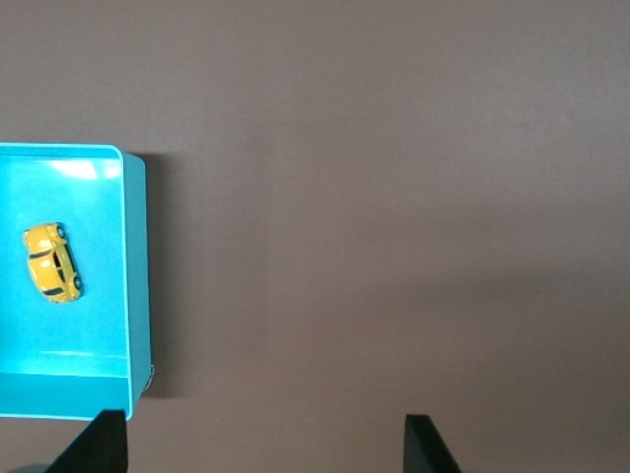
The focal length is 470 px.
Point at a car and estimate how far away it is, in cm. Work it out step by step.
Location: (53, 263)
Opposite edges: (38, 226), (63, 303)
Size in the image = √((63 − 38)² + (303 − 226)²) = 81 px
Physical size ≈ 10.3 cm
Depth = focal length × physical size / size in the image = 470 × 10.3 / 81 = 59.8 cm
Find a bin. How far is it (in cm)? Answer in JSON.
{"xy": [135, 271], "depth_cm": 56.9}
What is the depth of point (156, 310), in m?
0.639
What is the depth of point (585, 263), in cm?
61.8
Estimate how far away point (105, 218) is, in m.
0.619
